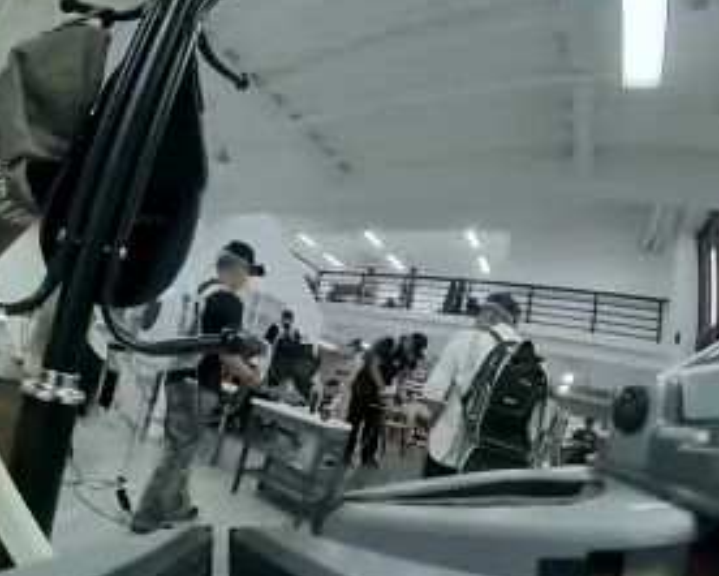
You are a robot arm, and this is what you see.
depth of point [188, 170]
Tell me briefly. Roughly 1.2 ft.
Point [436, 48] — depth? Tell me briefly. Looks like 7.2 ft.
When you look at this picture and think about how far things are from the camera, which would you say is nearer, point [259, 37] or point [183, 110]? Answer in a sentence. That would be point [183, 110].
distance camera point [504, 110]
Answer in a sentence. Point [504, 110] sits about 8.4 ft away.
How far apart are point [436, 48] and point [431, 82] in real space, point to point? Tell me briefly. Roughly 0.9 ft.
Is point [431, 82] more distant from the camera than 4.7 ft? yes
